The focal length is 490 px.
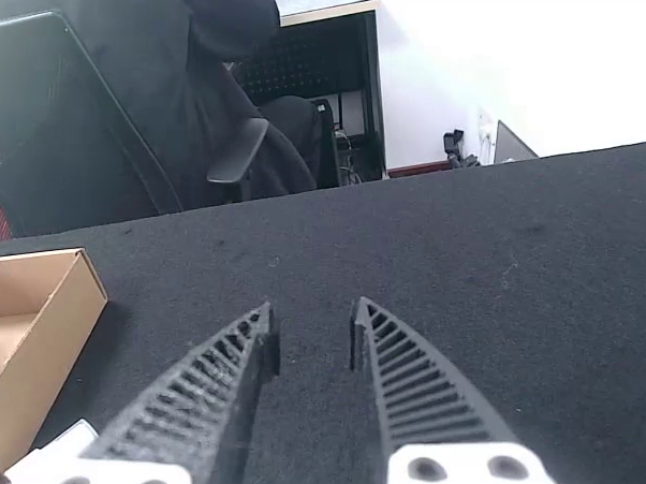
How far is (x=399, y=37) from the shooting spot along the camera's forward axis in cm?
131.8

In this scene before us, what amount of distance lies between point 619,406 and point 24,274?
0.380 metres

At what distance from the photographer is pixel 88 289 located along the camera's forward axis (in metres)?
0.338

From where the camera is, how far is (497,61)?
1.070 m

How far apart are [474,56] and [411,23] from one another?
0.212 m

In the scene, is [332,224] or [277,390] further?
[332,224]

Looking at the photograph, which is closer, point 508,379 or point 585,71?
point 508,379

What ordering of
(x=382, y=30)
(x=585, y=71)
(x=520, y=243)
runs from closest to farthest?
(x=520, y=243), (x=585, y=71), (x=382, y=30)

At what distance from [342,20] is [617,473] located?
1.367 metres

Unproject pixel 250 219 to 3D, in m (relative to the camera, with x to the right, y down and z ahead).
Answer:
(-0.062, -0.019, 0.417)

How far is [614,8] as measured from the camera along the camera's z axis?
2.169 feet

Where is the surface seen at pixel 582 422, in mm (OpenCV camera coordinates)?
(125, 87, 238)

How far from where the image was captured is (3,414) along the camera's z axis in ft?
0.823

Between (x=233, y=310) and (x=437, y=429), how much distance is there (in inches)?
9.96

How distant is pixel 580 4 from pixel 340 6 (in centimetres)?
64.0

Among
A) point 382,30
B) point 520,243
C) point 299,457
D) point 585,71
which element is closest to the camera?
point 299,457

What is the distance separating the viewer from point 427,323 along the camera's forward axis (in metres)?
0.298

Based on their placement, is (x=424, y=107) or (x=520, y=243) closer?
(x=520, y=243)

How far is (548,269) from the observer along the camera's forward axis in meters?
0.321

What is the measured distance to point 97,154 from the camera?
0.620 metres

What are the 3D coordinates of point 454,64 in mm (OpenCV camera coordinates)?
(355, -479, 1329)

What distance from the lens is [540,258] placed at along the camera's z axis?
0.330m

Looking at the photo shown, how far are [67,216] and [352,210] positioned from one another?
46.5 cm
